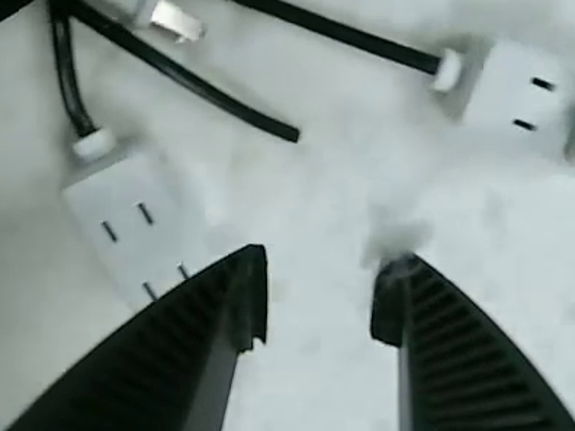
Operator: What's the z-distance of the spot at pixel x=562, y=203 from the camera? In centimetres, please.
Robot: The depth of the spot at pixel x=562, y=203 is 21.2 cm.
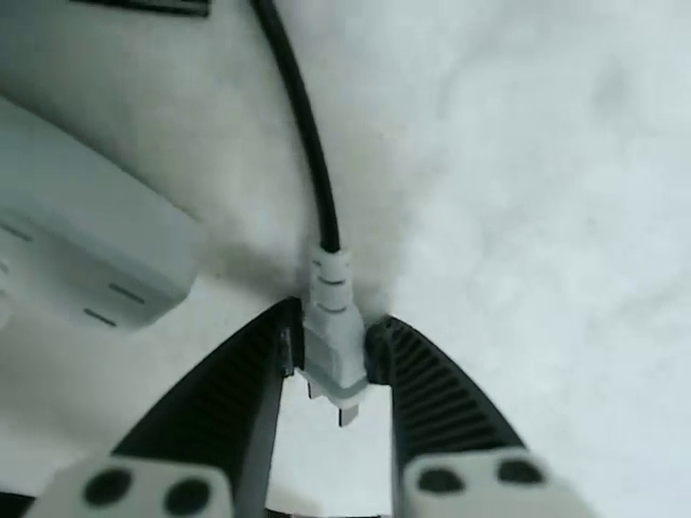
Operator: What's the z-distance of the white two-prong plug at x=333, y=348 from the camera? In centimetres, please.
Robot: The depth of the white two-prong plug at x=333, y=348 is 12.1 cm.
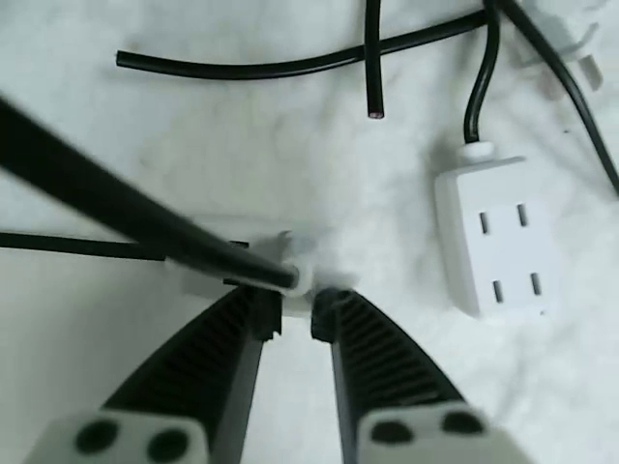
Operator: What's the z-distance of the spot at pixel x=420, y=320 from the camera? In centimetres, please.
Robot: The depth of the spot at pixel x=420, y=320 is 16.1 cm.
